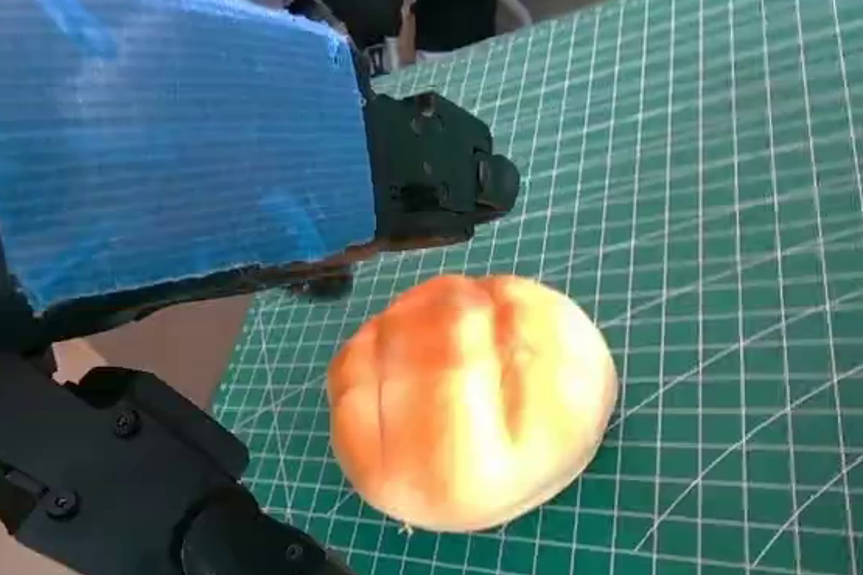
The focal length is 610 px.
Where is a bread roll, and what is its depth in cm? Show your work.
Position in the image: (473, 401)
Edge pixels: (356, 492), (582, 311)
Size in pixels = sqrt((582 - 356)^2 + (492 - 311)^2) = 290 px
Actual size: about 7.5 cm
Distance from the camera = focal length * actual size / size in pixels = 610 * 7.5 / 290 = 15.8 cm
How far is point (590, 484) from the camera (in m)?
0.166
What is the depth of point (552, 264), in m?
0.209
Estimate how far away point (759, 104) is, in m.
0.199
